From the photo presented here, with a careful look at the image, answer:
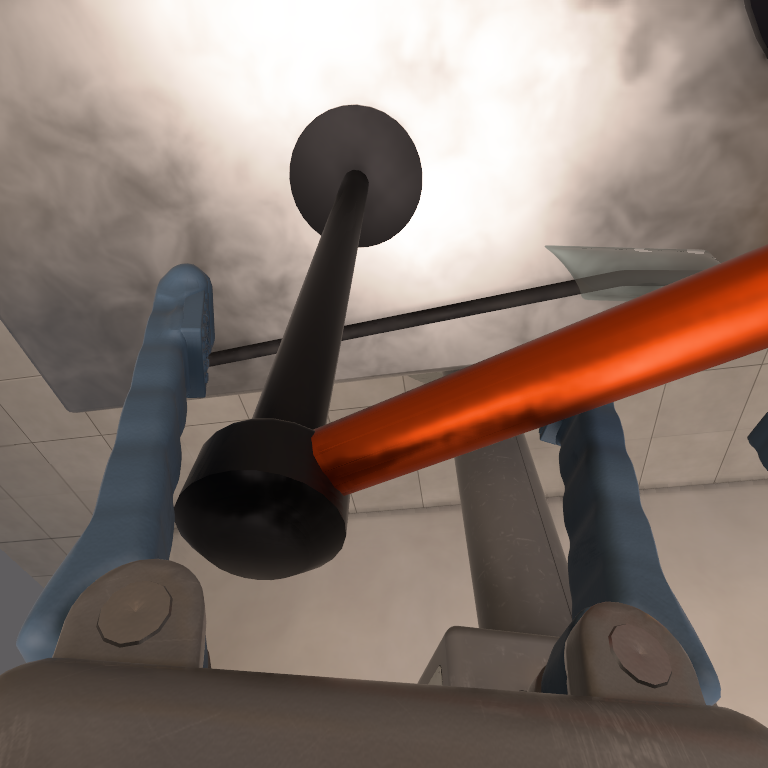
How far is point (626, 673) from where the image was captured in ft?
0.226

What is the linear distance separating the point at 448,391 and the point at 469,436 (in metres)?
0.011

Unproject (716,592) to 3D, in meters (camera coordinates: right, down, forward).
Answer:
(1.127, 0.706, 1.553)

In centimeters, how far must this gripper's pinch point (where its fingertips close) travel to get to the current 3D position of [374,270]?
31.1

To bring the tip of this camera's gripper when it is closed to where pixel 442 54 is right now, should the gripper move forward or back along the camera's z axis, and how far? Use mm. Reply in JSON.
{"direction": "forward", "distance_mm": 187}

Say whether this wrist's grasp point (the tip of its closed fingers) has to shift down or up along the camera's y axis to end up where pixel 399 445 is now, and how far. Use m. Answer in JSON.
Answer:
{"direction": "down", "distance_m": 0.035}

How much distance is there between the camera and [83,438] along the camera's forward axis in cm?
180.2

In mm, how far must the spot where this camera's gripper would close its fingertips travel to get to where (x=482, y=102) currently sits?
308

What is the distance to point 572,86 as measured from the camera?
14.71 inches

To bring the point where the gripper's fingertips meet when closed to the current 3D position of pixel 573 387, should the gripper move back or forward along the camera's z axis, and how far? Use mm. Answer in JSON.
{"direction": "back", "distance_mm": 79}

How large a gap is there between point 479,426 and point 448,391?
1.1 centimetres

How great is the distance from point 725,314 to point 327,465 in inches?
3.55

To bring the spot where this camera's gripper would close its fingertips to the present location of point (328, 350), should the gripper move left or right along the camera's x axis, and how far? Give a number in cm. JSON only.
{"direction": "left", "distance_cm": 2.1}

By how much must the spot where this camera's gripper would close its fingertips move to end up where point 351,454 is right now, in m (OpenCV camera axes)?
(-0.008, 0.037, -0.063)

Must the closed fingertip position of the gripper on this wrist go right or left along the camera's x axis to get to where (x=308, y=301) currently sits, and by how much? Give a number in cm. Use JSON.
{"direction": "left", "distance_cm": 3.3}

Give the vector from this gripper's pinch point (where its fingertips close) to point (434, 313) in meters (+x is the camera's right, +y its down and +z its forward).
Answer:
(0.054, -0.055, 0.311)

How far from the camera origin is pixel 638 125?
389 mm

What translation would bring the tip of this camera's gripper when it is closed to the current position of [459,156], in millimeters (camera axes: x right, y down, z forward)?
(67, -181, 230)

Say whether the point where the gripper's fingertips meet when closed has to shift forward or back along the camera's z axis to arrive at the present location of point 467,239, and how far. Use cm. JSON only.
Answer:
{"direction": "forward", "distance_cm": 27.4}

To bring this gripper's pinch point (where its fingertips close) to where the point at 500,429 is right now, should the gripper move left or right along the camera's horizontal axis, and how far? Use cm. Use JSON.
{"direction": "right", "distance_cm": 2.6}
